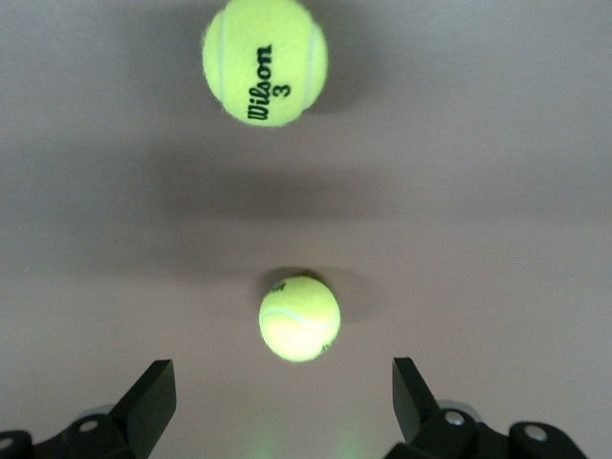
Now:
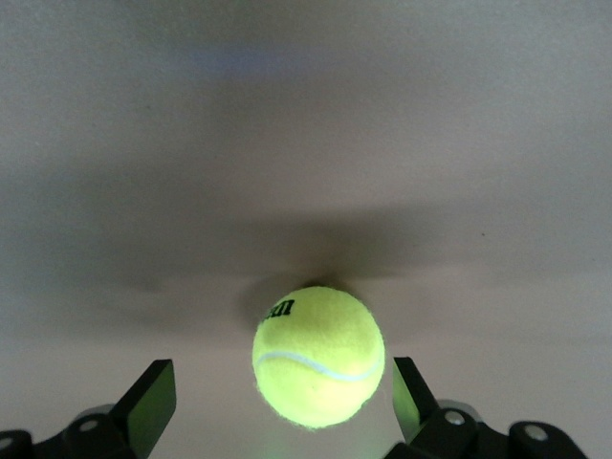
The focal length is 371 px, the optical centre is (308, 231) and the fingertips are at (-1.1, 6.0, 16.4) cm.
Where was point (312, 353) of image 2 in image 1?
[294, 310]
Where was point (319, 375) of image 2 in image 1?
[297, 323]
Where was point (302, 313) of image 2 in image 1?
[290, 289]
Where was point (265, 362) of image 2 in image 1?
[267, 316]
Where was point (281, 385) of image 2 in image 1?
[275, 329]
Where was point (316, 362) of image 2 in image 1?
[296, 316]
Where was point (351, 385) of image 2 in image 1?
[316, 333]
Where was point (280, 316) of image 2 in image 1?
[277, 290]
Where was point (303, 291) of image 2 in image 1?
[292, 277]
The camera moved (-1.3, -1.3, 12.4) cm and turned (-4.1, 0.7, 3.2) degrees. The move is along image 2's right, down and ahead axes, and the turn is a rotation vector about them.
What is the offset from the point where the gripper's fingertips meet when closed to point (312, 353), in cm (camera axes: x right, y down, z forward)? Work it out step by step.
Match in image 1: (294, 310)
Lens distortion: small
Without the rotation = (294, 310) rotated by (4.1, -0.7, -3.2) degrees = (293, 283)
Disparity in y = 283 - 353 = -70 px
Pixels from centre = 283 - 231 = 52 px
Depth = (focal length * move down - pixels from centre * move ahead) / disparity = (371 * (-1.3) - 52 * 12.4) / (-70) = (-482.3 - 644.8) / (-70) = -1127.1 / (-70) = 16.1 cm
Right of the camera = (x - centre x) * depth / focal length = (312 - 308) * 16.1 / 371 = 0.2 cm
Down from the camera = (y - centre y) * depth / focal length = (353 - 231) * 16.1 / 371 = 5.3 cm
Offset = (right, down, depth) - fingertips = (0.2, 5.3, 16.1) - (-1.1, 6.0, 16.4) = (1.3, -0.7, -0.3) cm
Between the fingers? yes
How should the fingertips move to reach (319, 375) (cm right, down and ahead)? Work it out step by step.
Match in image 1: (297, 323)
Lens distortion: small
Without the rotation = (297, 323) rotated by (4.1, -0.7, -3.2) degrees = (297, 296)
Disparity in y = 296 - 375 = -79 px
Pixels from centre = 296 - 231 = 65 px
Depth = (focal length * move down - pixels from centre * move ahead) / disparity = (371 * (-1.3) - 65 * 12.4) / (-79) = (-482.3 - 806) / (-79) = -1288.3 / (-79) = 16.3 cm
Right of the camera = (x - centre x) * depth / focal length = (319 - 308) * 16.3 / 371 = 0.5 cm
Down from the camera = (y - centre y) * depth / focal length = (375 - 231) * 16.3 / 371 = 6.3 cm
Offset = (right, down, depth) - fingertips = (0.5, 6.3, 16.3) - (-1.1, 6.0, 16.4) = (1.6, 0.3, -0.1) cm
Between the fingers? yes
